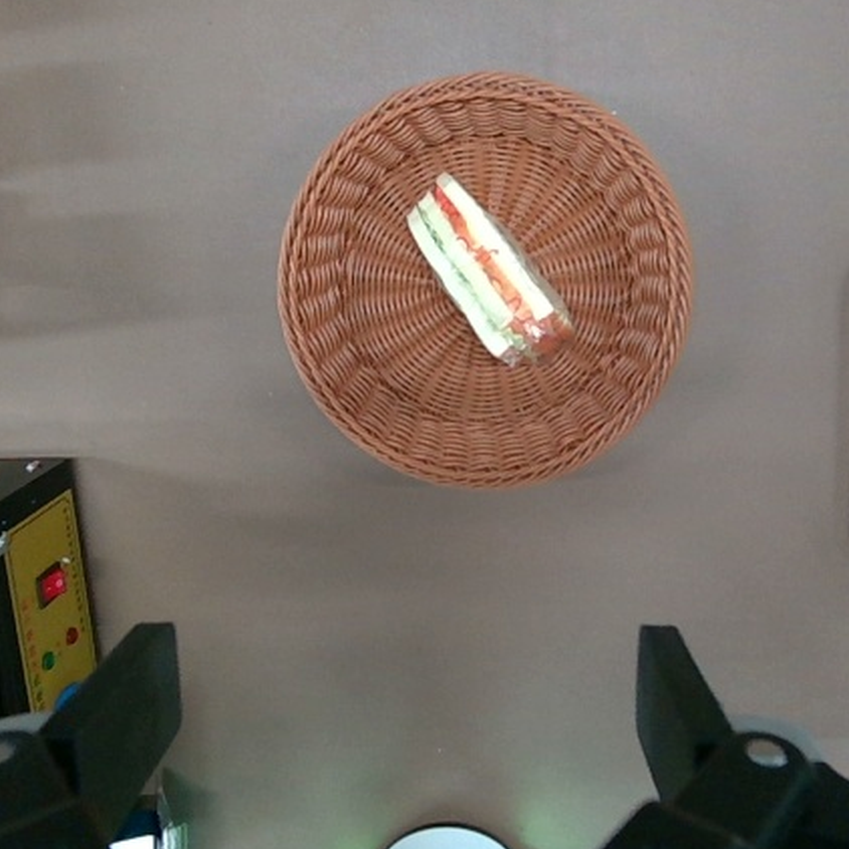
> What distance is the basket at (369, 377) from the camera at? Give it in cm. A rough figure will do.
Approximately 61 centimeters
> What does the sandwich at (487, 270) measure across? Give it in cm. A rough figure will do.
Approximately 5 centimeters
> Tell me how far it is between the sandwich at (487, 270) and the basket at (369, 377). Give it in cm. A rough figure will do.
Approximately 15 centimeters
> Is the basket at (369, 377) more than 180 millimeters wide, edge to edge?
Yes
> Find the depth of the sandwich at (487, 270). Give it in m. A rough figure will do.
Approximately 0.51 meters
